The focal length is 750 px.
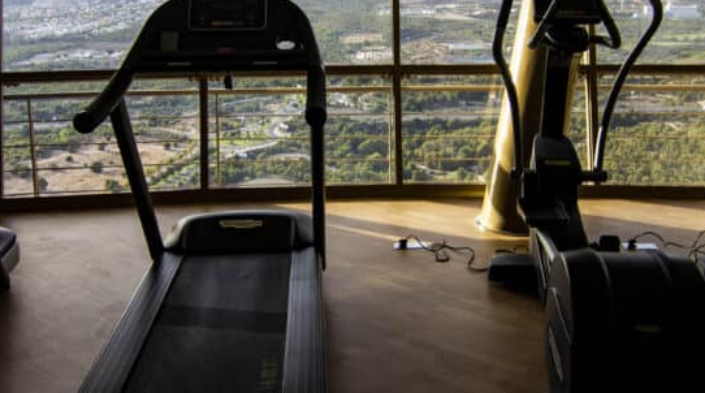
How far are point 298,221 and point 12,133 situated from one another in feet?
8.69

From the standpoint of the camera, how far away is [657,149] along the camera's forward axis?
534cm

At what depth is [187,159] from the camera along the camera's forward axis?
18.0 feet

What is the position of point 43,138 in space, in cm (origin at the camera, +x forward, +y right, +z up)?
(541, -219, 42)

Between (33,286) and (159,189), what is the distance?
5.38 feet

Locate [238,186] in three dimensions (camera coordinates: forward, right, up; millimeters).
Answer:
(5489, -821, 75)

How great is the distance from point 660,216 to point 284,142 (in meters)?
2.67

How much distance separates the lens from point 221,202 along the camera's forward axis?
5.43 m

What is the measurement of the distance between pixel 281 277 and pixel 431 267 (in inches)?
41.1

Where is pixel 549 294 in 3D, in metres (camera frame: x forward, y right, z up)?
(2.47, 0.65, -0.32)

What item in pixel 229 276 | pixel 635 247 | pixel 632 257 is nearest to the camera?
pixel 632 257

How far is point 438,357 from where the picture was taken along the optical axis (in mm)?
3094

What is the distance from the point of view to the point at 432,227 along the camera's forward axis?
4.80 meters

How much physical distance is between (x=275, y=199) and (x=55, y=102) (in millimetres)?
1682

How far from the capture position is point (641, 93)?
5313 millimetres

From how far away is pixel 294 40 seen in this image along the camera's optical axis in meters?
3.37

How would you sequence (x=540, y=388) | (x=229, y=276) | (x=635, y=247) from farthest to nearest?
(x=635, y=247)
(x=229, y=276)
(x=540, y=388)

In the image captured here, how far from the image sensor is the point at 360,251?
4.37 meters

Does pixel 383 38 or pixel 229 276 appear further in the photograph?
pixel 383 38

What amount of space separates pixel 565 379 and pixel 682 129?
3.71m

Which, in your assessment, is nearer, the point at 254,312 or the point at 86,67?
the point at 254,312

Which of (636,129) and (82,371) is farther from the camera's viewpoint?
(636,129)

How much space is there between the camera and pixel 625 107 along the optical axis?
210 inches
